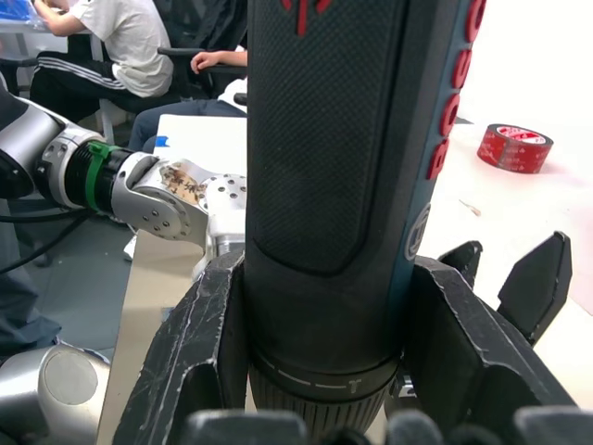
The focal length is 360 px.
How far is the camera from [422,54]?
5.1cm

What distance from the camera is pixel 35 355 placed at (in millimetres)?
359

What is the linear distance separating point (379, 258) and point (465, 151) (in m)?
0.67

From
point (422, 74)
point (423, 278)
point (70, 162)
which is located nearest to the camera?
point (422, 74)

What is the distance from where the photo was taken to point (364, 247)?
6.1cm

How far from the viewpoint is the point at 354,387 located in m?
0.07

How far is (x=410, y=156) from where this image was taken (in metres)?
0.06

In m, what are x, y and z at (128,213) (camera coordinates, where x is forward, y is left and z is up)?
(0.280, 0.132, 0.005)

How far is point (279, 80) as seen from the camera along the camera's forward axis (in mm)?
56

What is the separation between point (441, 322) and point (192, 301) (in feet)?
0.15

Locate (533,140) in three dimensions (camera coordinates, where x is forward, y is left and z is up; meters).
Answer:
(0.589, -0.383, 0.130)

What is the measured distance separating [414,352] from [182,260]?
10.96 inches

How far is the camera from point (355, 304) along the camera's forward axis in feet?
0.22

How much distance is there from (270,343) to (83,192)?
0.856 feet

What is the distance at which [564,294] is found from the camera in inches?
6.52

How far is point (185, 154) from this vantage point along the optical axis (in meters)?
0.52

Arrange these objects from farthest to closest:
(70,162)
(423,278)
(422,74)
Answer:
(70,162)
(423,278)
(422,74)

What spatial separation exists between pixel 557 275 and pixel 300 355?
0.476 feet

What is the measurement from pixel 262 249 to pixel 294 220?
0.033 feet

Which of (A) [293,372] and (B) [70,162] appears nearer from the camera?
(A) [293,372]

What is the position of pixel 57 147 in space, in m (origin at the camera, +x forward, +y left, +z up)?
(0.274, 0.184, 0.055)

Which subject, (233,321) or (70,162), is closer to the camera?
(233,321)

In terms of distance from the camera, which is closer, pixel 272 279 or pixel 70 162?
pixel 272 279
